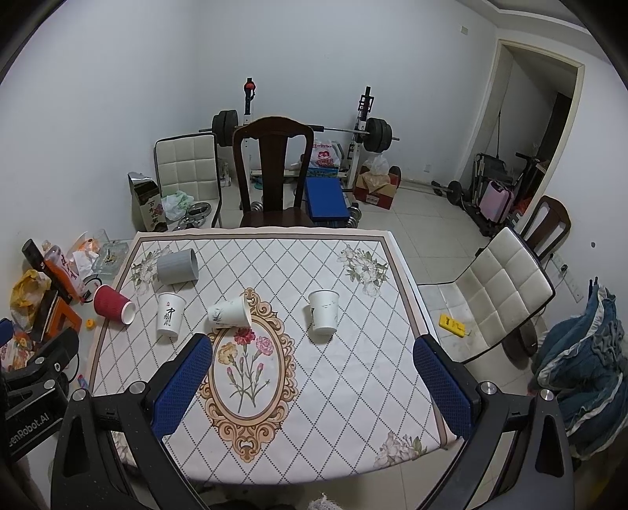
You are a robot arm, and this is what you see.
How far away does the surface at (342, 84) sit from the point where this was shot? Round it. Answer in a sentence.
Relative to the camera, the surface at (342, 84) sits at a depth of 169 cm.
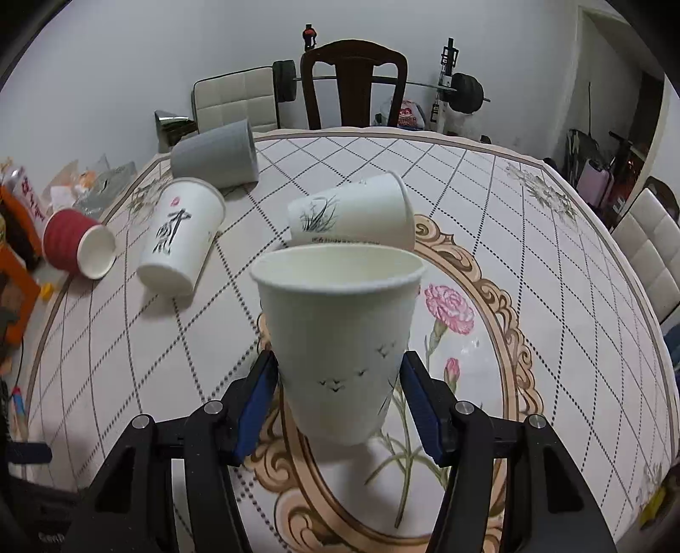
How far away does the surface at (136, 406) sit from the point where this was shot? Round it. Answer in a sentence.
Relative to the camera, the surface at (136, 406) sits at a depth of 14 cm.
